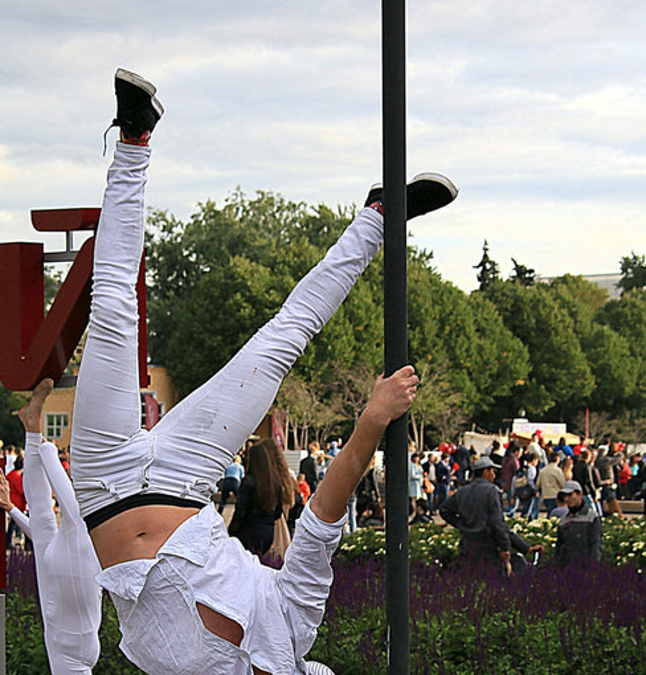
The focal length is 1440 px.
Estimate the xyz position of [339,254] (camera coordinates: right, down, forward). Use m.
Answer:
(0.05, -0.24, 4.19)

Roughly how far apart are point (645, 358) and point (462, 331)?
72.3ft

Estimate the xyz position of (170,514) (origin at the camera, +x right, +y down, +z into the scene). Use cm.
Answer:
(-47, 54, 439)

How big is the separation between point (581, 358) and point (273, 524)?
6363 centimetres

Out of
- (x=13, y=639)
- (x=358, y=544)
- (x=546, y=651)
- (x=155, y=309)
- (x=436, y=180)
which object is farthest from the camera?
(x=155, y=309)

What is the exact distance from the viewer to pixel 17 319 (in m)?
7.31

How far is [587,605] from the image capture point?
31.3ft

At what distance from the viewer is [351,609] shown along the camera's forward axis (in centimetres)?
1020

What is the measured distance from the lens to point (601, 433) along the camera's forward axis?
7632cm

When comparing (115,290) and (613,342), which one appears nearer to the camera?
(115,290)

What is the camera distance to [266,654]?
416 cm

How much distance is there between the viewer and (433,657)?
901 cm

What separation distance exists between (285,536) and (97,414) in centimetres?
717

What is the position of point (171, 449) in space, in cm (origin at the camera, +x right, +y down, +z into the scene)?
(-47, 35, 443)

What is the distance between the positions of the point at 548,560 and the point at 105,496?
9.53 metres

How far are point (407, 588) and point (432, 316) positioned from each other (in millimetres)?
57184

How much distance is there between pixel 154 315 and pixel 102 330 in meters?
66.4

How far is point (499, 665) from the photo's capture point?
8684 millimetres

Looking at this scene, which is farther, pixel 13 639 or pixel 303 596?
pixel 13 639

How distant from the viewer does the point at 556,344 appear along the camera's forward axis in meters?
73.6

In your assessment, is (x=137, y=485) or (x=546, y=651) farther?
(x=546, y=651)

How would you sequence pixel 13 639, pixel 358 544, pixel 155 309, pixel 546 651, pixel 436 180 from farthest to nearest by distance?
pixel 155 309, pixel 358 544, pixel 13 639, pixel 546 651, pixel 436 180

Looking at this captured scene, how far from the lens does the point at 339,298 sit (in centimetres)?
429
